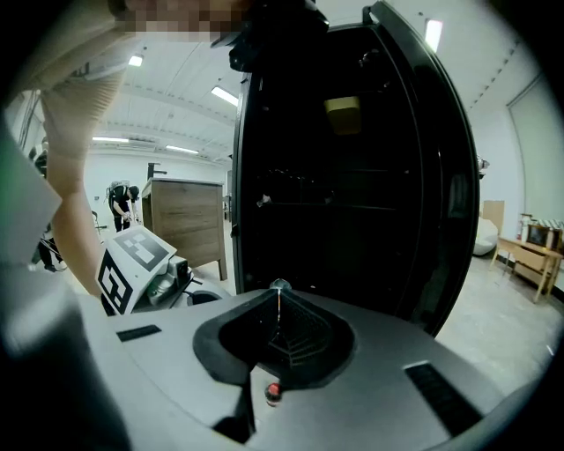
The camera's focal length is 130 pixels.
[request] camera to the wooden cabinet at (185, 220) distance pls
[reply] About 0.72 meters from the camera.
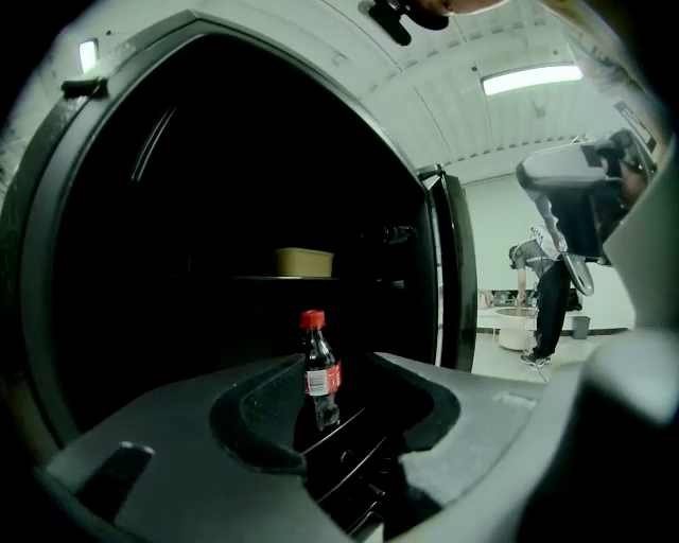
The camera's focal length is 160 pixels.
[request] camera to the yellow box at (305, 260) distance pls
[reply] About 0.25 meters from the camera.
